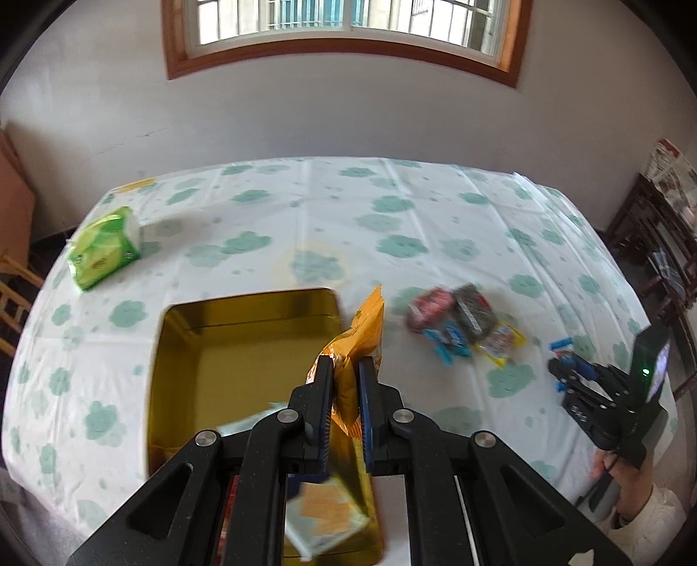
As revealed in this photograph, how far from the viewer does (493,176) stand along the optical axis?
0.528m

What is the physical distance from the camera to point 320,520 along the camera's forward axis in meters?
0.138

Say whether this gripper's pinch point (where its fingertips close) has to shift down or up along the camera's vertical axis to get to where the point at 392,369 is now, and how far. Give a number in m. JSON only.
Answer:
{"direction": "down", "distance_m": 0.036}

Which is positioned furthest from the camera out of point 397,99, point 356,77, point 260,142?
point 260,142

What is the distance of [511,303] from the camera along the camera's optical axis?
30.4cm

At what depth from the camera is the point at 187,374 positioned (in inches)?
9.06

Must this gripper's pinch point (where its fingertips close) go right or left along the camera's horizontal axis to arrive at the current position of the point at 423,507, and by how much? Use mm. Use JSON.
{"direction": "right", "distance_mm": 17}

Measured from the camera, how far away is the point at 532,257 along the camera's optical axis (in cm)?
36.2

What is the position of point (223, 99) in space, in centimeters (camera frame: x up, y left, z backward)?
(82.6, 51.8, -81.2)

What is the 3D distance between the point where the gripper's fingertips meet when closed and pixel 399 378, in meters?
0.133

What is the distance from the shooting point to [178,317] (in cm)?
22.9

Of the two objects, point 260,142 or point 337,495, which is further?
point 260,142

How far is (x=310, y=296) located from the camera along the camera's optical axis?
0.809 ft

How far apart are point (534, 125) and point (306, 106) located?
112.2 cm

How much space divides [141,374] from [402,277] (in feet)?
1.072

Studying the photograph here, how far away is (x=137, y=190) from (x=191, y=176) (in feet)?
0.500

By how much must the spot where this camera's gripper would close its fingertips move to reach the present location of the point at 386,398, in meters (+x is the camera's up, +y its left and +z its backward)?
(0.000, -0.014, 0.044)

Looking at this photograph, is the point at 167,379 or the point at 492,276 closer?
the point at 167,379

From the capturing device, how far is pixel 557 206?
456 mm

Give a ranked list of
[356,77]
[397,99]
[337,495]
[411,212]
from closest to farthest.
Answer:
[337,495] → [411,212] → [356,77] → [397,99]

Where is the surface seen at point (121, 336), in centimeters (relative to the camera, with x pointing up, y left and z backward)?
(-5.1, 28.1, -24.5)

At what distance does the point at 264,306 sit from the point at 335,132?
1041 millimetres

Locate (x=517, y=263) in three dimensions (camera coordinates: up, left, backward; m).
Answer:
(0.050, -0.262, -0.350)

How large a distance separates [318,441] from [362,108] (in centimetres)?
118.8

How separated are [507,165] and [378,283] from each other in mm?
1329

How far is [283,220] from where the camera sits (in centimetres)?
37.4

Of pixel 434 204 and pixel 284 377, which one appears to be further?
pixel 434 204
